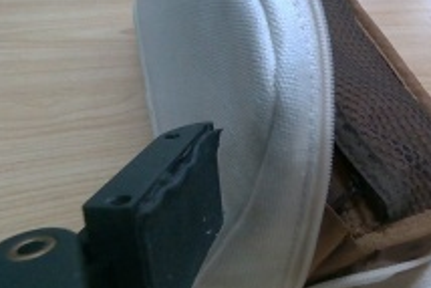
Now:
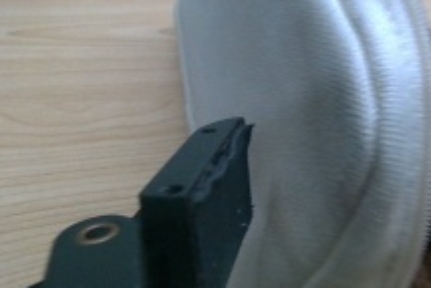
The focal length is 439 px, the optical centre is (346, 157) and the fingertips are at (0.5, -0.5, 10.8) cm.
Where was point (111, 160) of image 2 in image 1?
[79, 147]
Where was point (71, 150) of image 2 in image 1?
[41, 140]
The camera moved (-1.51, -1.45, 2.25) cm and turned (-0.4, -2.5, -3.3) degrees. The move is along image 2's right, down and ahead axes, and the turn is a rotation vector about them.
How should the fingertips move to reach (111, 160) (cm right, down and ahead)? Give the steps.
In image 1: (79, 147)
Lens distortion: small
Corrected for the turn = (79, 147) rotated by (0.4, 2.5, 3.3) degrees = (106, 130)
Shift in y = 130 - 160 = -30 px
Pixels from centre = 130 - 157 = -27 px
Depth = (focal length · move down - pixels from centre · move ahead) / shift = (439 · (-1.45) - (-27) · 2.25) / (-30) = (-636.55 - (-60.75)) / (-30) = -575.8 / (-30) = 19.2 cm
Right of the camera = (x - centre x) · depth / focal length = (111 - 346) · 19.2 / 439 = -10.3 cm
Down from the camera = (y - centre y) · depth / focal length = (160 - 157) · 19.2 / 439 = 0.1 cm
From the fingertips = (right, down, depth) - fingertips = (-10.3, 0.1, 19.2) - (0.5, -0.5, 10.8) = (-10.8, 0.6, 8.4) cm
Between the fingers? no
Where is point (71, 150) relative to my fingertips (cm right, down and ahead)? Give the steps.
In image 1: (41, 140)
Lens distortion: small
Corrected for the turn = (41, 140) rotated by (0.4, 2.5, 3.3) degrees = (70, 121)
Shift in y = 121 - 150 = -29 px
Pixels from centre = 121 - 157 = -36 px
Depth = (focal length · move down - pixels from centre · move ahead) / shift = (439 · (-1.45) - (-36) · 2.25) / (-29) = (-636.55 - (-81)) / (-29) = -555.55 / (-29) = 19.2 cm
Right of the camera ≈ -12.2 cm
Down from the camera ≈ -0.3 cm
From the fingertips = (right, down, depth) - fingertips = (-12.2, -0.3, 19.2) - (0.5, -0.5, 10.8) = (-12.7, 0.2, 8.4) cm
Between the fingers? no
